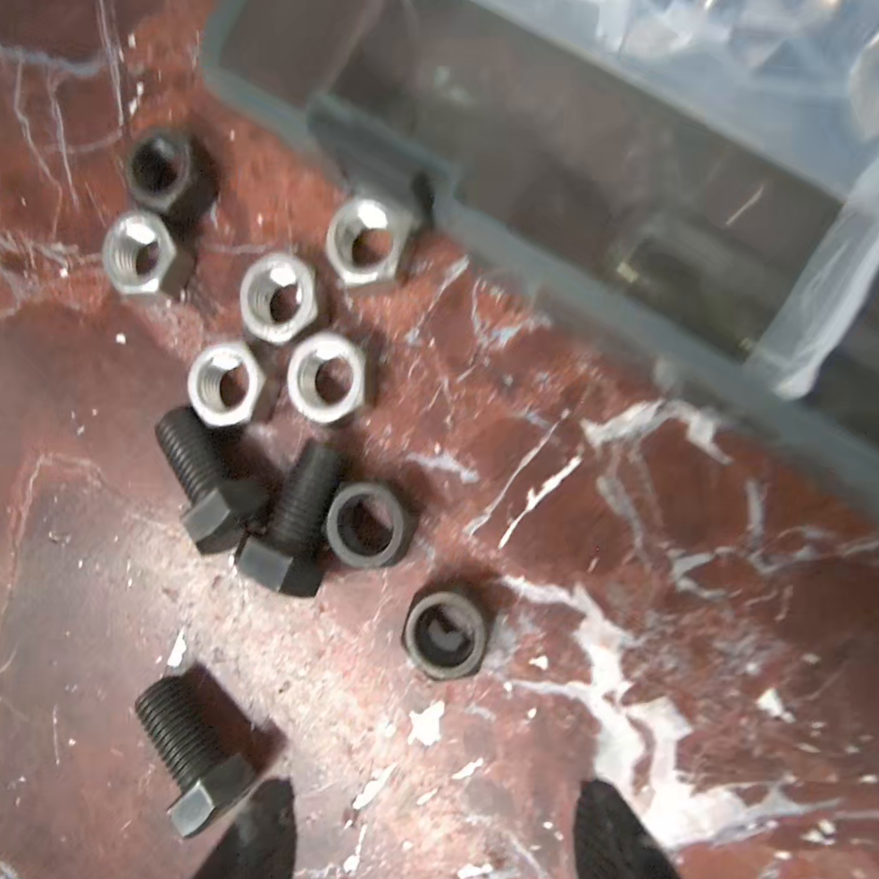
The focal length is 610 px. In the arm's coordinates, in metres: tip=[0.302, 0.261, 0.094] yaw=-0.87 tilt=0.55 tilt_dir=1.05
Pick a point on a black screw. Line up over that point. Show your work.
Black screw: at (226, 501)
Going straight down, the gripper lands at: (474, 673)
Error right in the image: about -0.067 m
Error up in the image: about 0.043 m
Image right, in the arm's axes = (cos(yaw), sin(yaw)) = (cos(-0.87), sin(-0.87)) = (0.645, -0.764)
Image up, in the arm's axes = (-sin(yaw), cos(yaw)) = (0.764, 0.645)
Move = error right * image right + error up * image up = -0.067 * (0.645, -0.764) + 0.043 * (0.764, 0.645) = (-0.010, 0.079) m
Target = tip + move = (0.302, 0.261) + (-0.010, 0.079) = (0.292, 0.340) m
Length of the move = sqrt((-0.010)^2 + 0.079^2) = 0.080 m
Lined up before the move (within 0.02 m)? 0.080 >= 0.02, so no
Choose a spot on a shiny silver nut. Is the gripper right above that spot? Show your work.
Shiny silver nut: at (148, 267)
Going straight down, the gripper lands at: (474, 673)
Error right in the image: about -0.108 m
Error up in the image: about 0.114 m
Image right, in the arm's axes = (cos(yaw), sin(yaw)) = (cos(-0.87), sin(-0.87)) = (0.645, -0.764)
Image up, in the arm's axes = (-sin(yaw), cos(yaw)) = (0.764, 0.645)
Move = error right * image right + error up * image up = -0.108 * (0.645, -0.764) + 0.114 * (0.764, 0.645) = (0.017, 0.156) m
Target = tip + move = (0.302, 0.261) + (0.017, 0.156) = (0.319, 0.417) m
Length of the move = sqrt(0.017^2 + 0.156^2) = 0.157 m
Lined up (within 0.02 m)? 0.157 >= 0.02, so no
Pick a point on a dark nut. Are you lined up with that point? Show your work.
Dark nut: at (374, 498)
Going straight down, the gripper lands at: (474, 673)
Error right in the image: about -0.029 m
Error up in the image: about 0.044 m
Image right, in the arm's axes = (cos(yaw), sin(yaw)) = (cos(-0.87), sin(-0.87)) = (0.645, -0.764)
Image up, in the arm's axes = (-sin(yaw), cos(yaw)) = (0.764, 0.645)
Move = error right * image right + error up * image up = -0.029 * (0.645, -0.764) + 0.044 * (0.764, 0.645) = (0.015, 0.051) m
Target = tip + move = (0.302, 0.261) + (0.015, 0.051) = (0.317, 0.312) m
Length of the move = sqrt(0.015^2 + 0.051^2) = 0.053 m
Lined up (within 0.02 m)? 0.053 >= 0.02, so no
